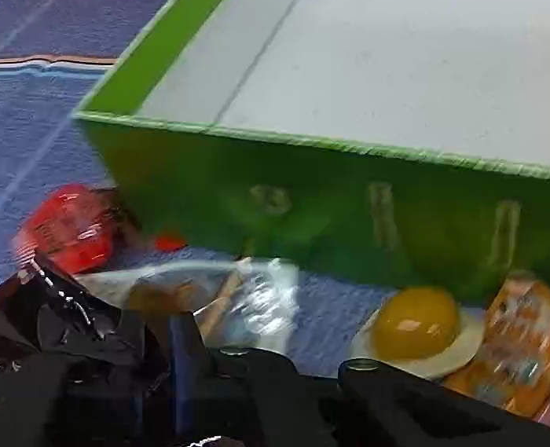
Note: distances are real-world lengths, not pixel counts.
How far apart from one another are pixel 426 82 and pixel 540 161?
7.1cm

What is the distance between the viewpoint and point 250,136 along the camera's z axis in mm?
166

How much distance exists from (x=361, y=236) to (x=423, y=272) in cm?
2.4

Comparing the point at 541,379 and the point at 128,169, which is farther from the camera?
the point at 128,169

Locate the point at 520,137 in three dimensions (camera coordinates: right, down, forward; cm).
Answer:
(10.5, -3.4, 23.2)

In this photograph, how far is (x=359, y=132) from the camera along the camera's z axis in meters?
0.257

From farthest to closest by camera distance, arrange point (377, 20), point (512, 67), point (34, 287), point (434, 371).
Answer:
1. point (377, 20)
2. point (512, 67)
3. point (434, 371)
4. point (34, 287)

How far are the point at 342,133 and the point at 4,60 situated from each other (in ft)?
0.969

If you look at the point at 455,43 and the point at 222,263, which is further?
the point at 455,43

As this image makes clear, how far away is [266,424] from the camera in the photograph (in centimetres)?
7.3

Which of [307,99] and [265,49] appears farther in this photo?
[265,49]

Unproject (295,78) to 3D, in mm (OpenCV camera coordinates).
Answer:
(11, -73, 292)

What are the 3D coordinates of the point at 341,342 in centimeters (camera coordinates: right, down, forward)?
(2.3, 4.0, 19.7)

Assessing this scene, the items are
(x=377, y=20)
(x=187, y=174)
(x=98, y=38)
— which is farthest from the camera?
(x=98, y=38)

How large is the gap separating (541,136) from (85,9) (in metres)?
0.355

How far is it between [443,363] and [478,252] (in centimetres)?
3.5

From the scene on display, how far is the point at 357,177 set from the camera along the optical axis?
0.161m

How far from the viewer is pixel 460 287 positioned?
182 mm

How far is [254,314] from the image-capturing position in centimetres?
20.5

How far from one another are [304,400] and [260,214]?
119mm

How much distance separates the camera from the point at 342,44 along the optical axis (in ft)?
0.987

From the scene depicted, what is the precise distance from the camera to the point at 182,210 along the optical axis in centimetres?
21.4

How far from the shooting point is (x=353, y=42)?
0.300 m
